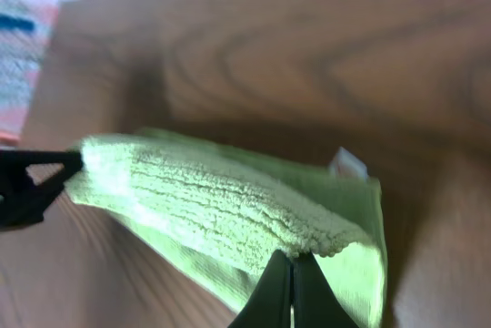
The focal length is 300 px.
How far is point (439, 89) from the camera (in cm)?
15.9
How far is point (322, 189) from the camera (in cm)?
18.6
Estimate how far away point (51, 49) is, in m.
0.59
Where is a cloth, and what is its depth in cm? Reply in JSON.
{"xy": [233, 286], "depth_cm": 21.0}
